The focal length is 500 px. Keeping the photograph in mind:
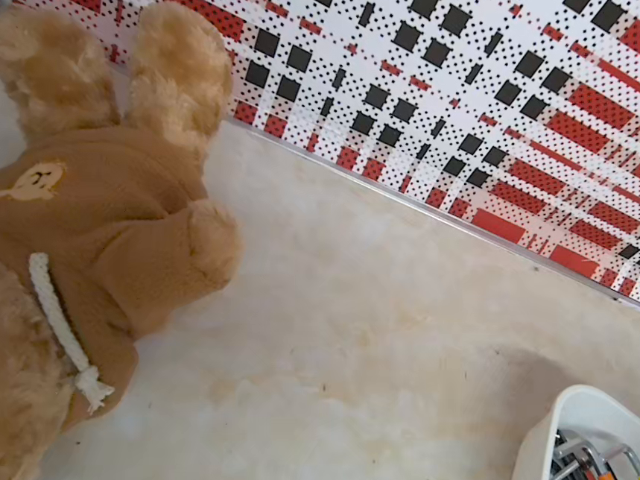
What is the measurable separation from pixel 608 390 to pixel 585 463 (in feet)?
0.398

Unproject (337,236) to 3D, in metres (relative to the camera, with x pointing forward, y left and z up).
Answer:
(0.469, -0.020, 0.003)

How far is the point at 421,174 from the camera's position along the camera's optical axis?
0.558 metres

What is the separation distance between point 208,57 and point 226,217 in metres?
0.138

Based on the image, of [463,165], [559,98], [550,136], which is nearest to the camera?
[559,98]

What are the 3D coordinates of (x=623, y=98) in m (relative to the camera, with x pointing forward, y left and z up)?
(0.436, -0.293, 0.129)

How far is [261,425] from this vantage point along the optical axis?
1.131 feet

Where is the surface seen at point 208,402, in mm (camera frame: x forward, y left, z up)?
(343, 67, -98)

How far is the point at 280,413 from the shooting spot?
1.164 feet

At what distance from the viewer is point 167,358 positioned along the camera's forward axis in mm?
353

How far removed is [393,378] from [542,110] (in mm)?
286

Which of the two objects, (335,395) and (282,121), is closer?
(335,395)

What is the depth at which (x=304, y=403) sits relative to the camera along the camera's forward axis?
36.4 centimetres

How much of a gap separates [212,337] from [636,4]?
1.369 feet

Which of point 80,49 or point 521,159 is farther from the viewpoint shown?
point 521,159

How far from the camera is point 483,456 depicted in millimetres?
384

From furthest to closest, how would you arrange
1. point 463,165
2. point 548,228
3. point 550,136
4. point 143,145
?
point 548,228 → point 463,165 → point 550,136 → point 143,145

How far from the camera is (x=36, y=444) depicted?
24.6cm

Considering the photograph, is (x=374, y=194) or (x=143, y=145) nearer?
(x=143, y=145)

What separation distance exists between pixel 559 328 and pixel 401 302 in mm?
196

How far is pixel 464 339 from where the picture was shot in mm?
448

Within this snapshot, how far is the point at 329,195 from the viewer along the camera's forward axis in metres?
0.496

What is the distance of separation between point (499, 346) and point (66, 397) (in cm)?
34.9
